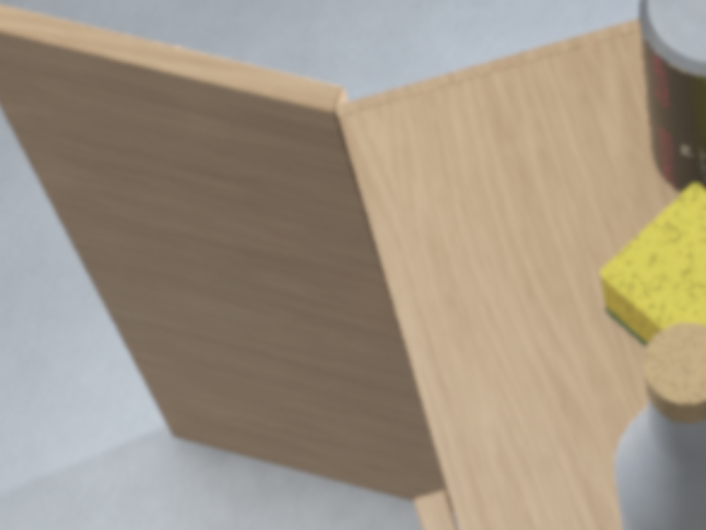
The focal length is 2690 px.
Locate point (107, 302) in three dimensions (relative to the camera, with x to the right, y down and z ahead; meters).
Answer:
(-0.139, 0.021, 1.552)

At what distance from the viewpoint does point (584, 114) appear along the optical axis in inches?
47.72

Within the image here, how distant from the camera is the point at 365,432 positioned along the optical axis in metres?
1.603

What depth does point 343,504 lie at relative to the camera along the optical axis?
169.7 centimetres

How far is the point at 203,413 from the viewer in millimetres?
1669

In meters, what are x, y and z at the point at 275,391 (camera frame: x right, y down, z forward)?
(-0.045, 0.074, 1.591)

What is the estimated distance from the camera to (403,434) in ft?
5.198

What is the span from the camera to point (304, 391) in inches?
61.99

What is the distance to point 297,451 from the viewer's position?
167.6 centimetres

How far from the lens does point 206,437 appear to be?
1710 mm

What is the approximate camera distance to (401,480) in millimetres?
1659
